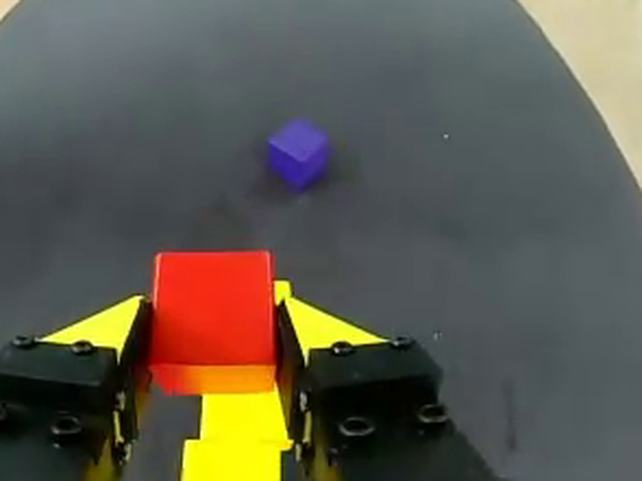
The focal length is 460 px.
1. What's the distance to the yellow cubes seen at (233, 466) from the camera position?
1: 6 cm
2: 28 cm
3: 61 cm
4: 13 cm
4
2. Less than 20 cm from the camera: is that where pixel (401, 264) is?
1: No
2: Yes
1
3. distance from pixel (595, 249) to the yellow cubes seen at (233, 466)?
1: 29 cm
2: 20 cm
1
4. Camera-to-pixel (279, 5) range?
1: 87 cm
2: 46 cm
2
